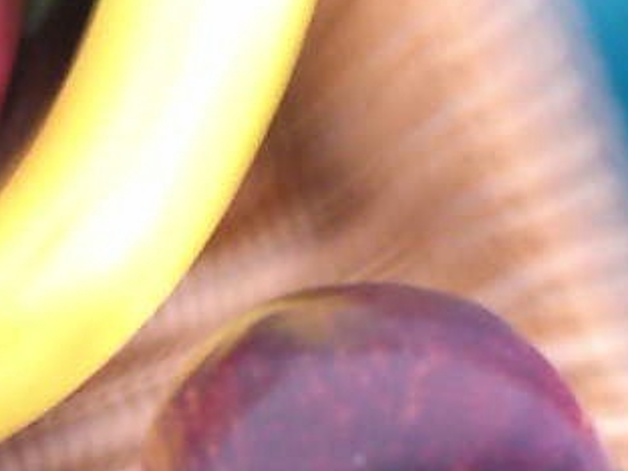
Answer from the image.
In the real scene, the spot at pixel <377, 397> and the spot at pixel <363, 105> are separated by 14.7 centimeters, point to point.
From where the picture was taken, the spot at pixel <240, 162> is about 22.0 centimeters away.
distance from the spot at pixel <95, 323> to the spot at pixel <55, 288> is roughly 1.2 centimeters
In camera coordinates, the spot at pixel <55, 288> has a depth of 20.3 centimeters.
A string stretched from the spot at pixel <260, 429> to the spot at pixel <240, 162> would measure 13.0 centimeters.
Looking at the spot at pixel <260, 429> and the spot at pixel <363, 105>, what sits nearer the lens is the spot at pixel <260, 429>.
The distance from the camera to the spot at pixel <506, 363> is 10.4 centimeters.
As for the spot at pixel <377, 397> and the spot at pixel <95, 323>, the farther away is the spot at pixel <95, 323>.
